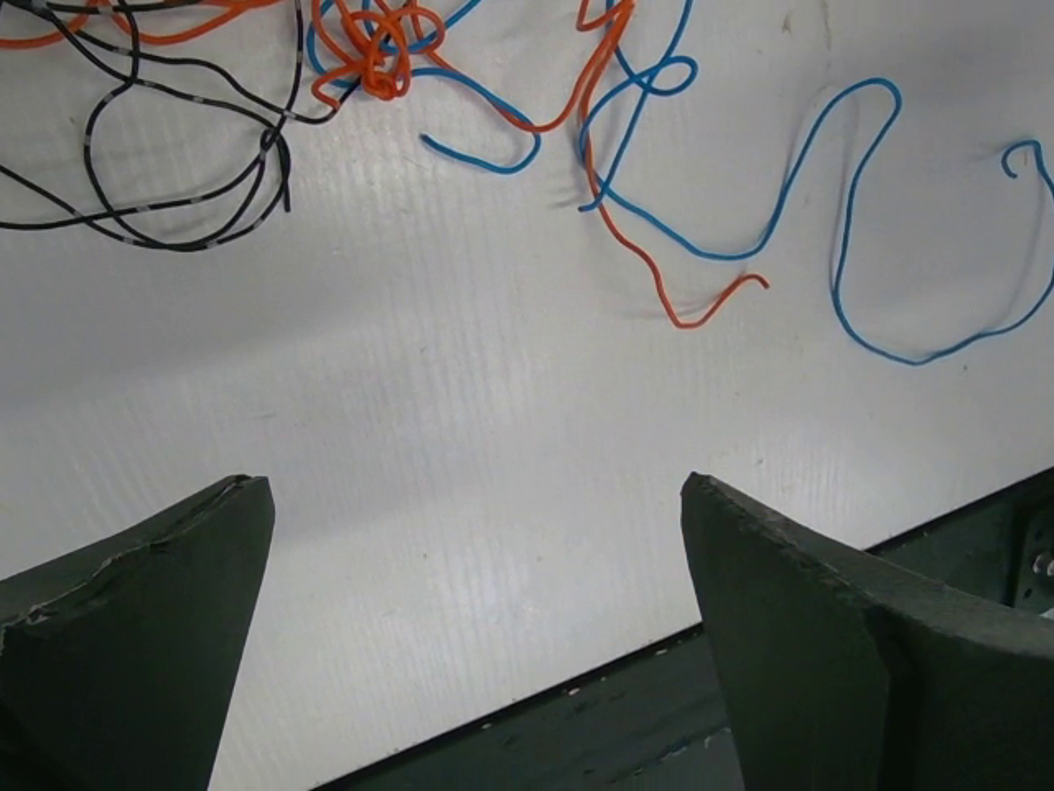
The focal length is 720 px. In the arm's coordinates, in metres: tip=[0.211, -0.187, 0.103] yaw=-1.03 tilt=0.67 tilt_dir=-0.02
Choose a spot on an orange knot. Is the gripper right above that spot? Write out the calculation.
Orange knot: pixel (376, 42)
Going straight down, the gripper lands at: (373, 382)
Gap right in the image ≈ 0.004 m
Gap up in the image ≈ 0.096 m
Image right, in the arm's axes = (cos(yaw), sin(yaw)) = (cos(-1.03), sin(-1.03)) = (0.515, -0.857)
Image up, in the arm's axes = (-sin(yaw), cos(yaw)) = (0.857, 0.515)
Move = gap right × image right + gap up × image up = 0.004 × (0.515, -0.857) + 0.096 × (0.857, 0.515) = (0.084, 0.046) m
Goal = tip + move = (0.211, -0.187) + (0.084, 0.046) = (0.295, -0.141) m
Distance to move = √(0.084² + 0.046²) = 0.096 m
Lined up (within 0.02 m)? 0.096 ≥ 0.02, so no
